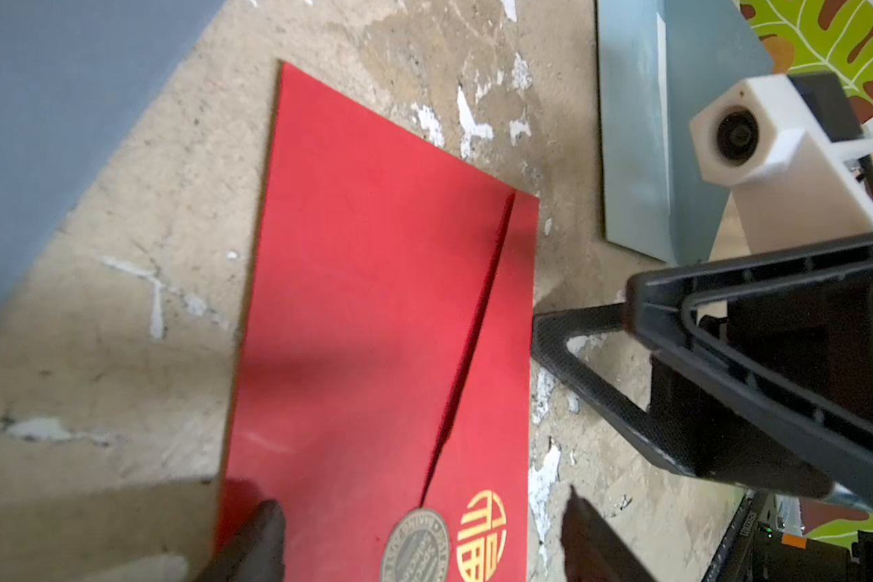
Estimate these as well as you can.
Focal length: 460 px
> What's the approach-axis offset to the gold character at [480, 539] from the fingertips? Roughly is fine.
Roughly 3 centimetres
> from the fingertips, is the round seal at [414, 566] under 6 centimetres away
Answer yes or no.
Yes
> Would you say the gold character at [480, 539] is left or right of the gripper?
Right
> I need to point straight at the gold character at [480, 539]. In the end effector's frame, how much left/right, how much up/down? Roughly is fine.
Right 2 centimetres; down 5 centimetres
